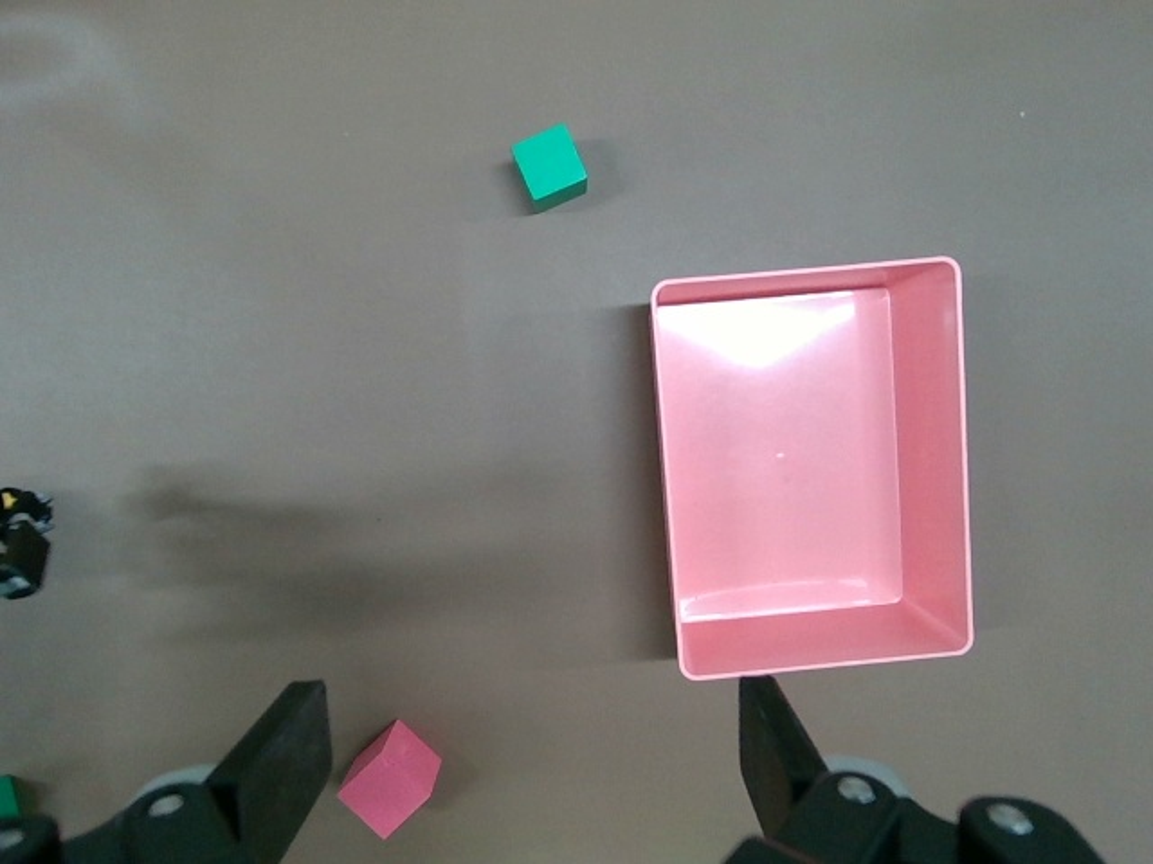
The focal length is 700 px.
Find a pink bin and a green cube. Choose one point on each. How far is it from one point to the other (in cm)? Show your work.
Pink bin: pixel (811, 386), depth ≈ 64.0 cm
Green cube: pixel (546, 157), depth ≈ 57.2 cm
Difference across the image ≈ 30.2 cm
Depth difference = 64.0 − 57.2 = 6.8 cm
Total distance = √(difference across the image² + depth difference²) = √(30.2² + 6.8²) = 31.0 cm
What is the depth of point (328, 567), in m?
0.651
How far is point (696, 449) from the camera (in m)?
0.644
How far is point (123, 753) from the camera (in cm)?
66.7
